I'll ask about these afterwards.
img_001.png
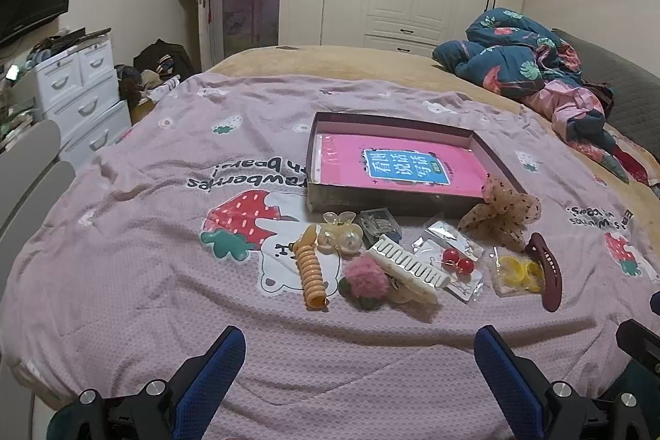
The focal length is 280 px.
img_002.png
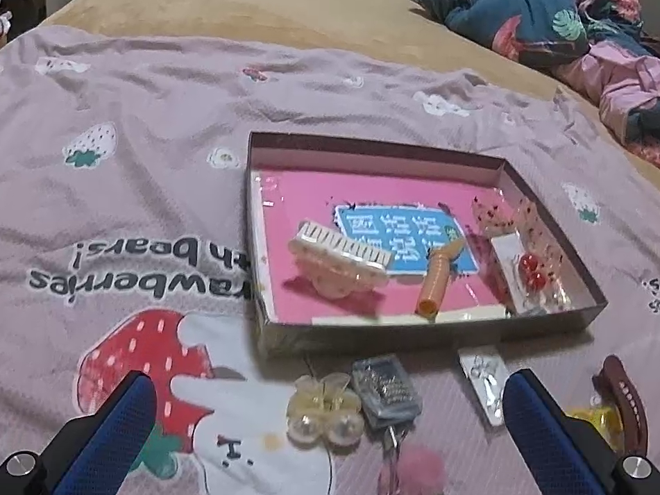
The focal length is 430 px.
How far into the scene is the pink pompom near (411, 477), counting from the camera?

7.9 in

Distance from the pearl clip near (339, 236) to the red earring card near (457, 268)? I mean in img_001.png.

4.7 in

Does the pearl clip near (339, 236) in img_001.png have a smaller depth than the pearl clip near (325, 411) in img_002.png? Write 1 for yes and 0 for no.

0

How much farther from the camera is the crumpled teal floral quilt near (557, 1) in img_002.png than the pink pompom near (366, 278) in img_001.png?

28.8 in

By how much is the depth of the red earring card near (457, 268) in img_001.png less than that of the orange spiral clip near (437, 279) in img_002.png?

2.6 in

